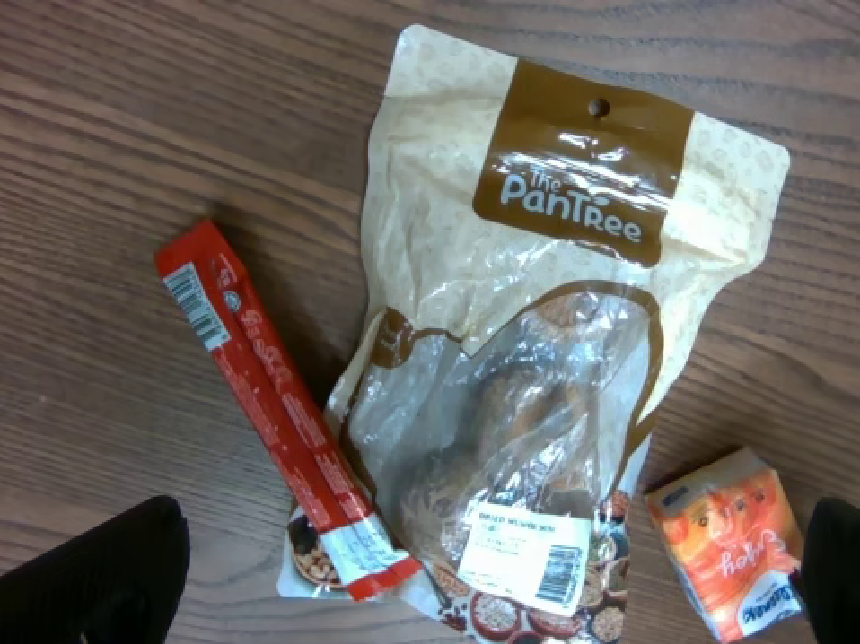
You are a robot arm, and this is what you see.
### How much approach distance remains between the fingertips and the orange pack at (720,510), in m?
Around 0.112 meters.

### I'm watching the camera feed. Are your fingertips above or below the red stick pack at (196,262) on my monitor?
Below.

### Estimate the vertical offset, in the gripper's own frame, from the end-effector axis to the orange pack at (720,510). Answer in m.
0.103 meters down.

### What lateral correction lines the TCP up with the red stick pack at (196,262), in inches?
4.2 inches left.

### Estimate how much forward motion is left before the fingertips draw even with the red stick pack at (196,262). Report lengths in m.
Around 0.130 meters.

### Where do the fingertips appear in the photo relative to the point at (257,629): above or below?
Above.

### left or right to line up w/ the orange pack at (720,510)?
Right.

